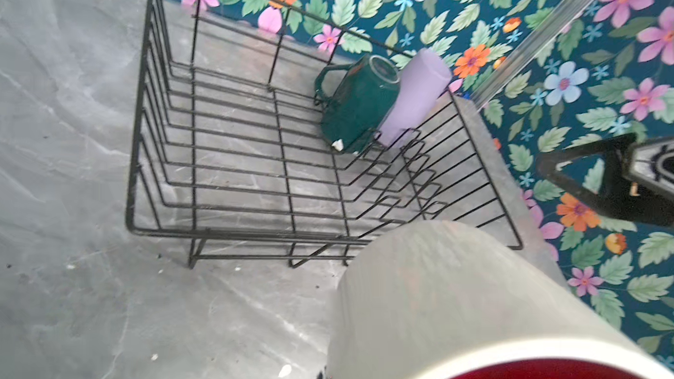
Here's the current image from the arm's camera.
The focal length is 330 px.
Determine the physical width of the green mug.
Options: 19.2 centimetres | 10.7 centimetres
10.7 centimetres
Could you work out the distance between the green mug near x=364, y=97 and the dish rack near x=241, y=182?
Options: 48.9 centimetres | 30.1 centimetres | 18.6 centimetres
18.6 centimetres
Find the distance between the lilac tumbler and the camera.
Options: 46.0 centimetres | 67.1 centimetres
46.0 centimetres
